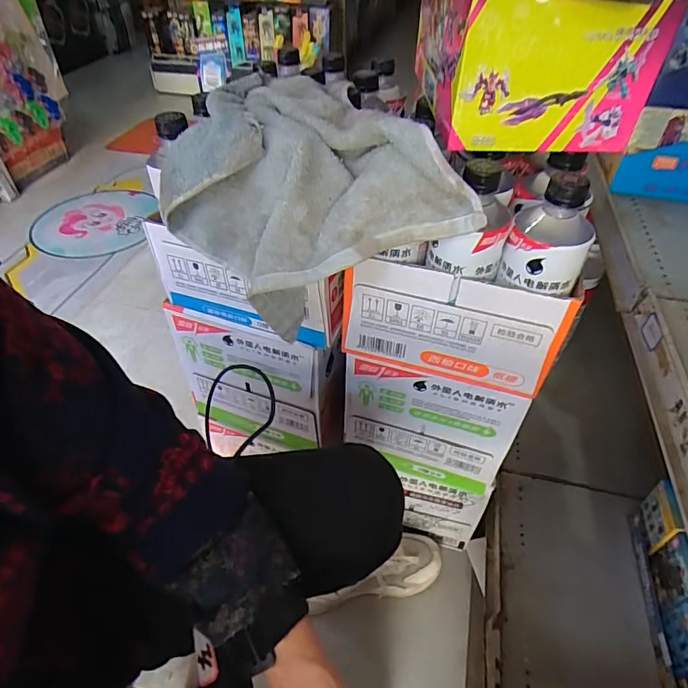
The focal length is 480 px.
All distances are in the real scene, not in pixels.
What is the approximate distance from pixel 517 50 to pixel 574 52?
1.65 inches

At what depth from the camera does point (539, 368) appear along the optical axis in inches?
18.14

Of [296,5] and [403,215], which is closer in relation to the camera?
[403,215]

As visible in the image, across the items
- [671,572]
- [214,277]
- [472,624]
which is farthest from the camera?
[472,624]

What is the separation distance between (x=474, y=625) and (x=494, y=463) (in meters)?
0.290

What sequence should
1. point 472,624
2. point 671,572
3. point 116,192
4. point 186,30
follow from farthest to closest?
point 186,30 > point 116,192 > point 472,624 > point 671,572

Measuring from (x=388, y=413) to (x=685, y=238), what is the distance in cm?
42.0

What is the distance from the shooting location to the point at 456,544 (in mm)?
803

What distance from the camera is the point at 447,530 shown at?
0.779 meters

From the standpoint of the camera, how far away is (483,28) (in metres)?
0.337

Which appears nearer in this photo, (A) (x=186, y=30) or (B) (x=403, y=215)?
(B) (x=403, y=215)

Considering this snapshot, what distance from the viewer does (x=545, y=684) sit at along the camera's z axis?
0.576m

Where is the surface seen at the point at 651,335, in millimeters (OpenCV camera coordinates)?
(303, -8, 469)

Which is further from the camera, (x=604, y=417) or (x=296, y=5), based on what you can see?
(x=296, y=5)

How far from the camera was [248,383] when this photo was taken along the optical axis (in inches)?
24.81

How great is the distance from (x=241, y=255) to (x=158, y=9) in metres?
2.172

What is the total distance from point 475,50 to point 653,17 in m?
0.119

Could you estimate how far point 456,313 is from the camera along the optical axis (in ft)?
1.459

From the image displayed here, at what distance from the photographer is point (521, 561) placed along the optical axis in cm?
67.6

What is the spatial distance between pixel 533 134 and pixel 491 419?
0.301m

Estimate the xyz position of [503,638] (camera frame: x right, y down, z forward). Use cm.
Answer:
(20.3, 37.3, 60.3)

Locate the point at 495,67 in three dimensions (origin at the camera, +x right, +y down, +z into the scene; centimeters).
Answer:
(11.2, -20.5, 35.2)

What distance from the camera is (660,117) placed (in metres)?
0.589
